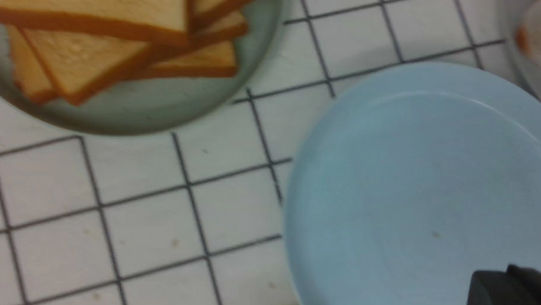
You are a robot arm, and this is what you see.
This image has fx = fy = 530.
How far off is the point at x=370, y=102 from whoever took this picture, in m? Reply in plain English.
The camera sees the point at x=370, y=102 at a depth of 0.311 m.
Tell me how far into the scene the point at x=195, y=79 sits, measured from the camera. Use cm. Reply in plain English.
Looking through the camera, the point at x=195, y=79 is about 31.4 cm away.
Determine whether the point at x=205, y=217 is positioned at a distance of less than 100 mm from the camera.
no
